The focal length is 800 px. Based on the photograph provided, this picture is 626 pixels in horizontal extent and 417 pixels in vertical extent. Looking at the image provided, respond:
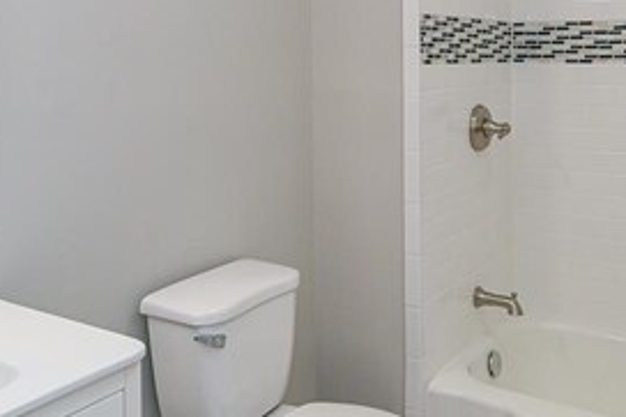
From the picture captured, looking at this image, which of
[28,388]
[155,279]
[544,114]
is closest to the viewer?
[28,388]

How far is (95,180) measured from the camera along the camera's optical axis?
1799 millimetres

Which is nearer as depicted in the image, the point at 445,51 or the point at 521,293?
the point at 445,51

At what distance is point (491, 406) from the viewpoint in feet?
7.64

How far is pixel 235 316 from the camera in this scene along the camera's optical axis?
1.88m

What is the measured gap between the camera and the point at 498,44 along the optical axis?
9.05 ft

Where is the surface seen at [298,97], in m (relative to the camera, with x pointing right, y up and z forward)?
(-0.05, 0.34, 2.42)

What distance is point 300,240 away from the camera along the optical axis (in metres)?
2.48

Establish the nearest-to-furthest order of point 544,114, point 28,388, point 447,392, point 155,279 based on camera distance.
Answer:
point 28,388 → point 155,279 → point 447,392 → point 544,114

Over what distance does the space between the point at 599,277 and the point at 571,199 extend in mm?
283

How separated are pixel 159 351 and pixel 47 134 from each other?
584 millimetres

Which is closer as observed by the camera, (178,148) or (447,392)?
(178,148)

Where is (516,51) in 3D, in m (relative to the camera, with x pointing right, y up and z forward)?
(0.73, 0.56, 2.87)

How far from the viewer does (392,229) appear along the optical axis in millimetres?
2379

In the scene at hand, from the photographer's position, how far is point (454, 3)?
96.2 inches

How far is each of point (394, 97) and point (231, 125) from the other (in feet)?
1.61

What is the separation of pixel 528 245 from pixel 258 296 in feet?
4.45

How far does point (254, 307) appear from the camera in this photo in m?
1.94

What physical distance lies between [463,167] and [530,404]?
2.42ft

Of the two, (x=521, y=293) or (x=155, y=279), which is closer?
(x=155, y=279)

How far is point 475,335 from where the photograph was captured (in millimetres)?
2706

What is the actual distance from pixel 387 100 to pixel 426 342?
72 centimetres

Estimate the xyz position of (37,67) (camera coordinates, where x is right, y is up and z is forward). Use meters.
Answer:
(-0.57, 0.29, 1.64)
